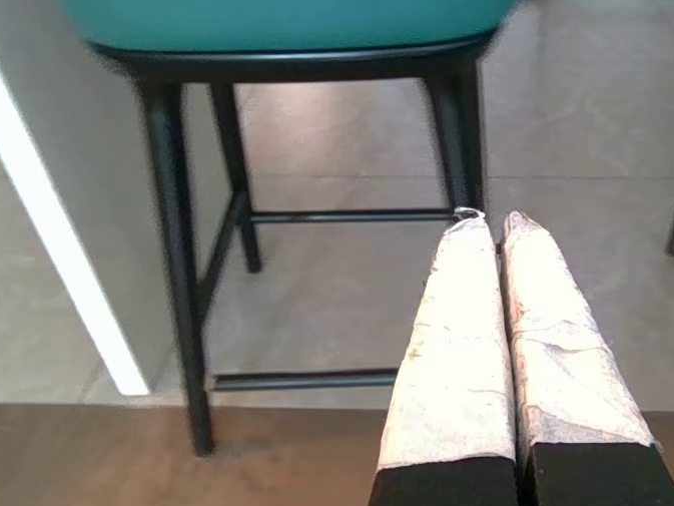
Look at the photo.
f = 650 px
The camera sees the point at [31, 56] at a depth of 29.1 in.
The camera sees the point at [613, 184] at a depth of 50.9 in.
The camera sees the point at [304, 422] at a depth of 36.5 in.
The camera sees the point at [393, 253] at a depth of 47.0 in.
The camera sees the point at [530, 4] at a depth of 84.6 in.
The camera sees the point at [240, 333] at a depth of 42.4 in.
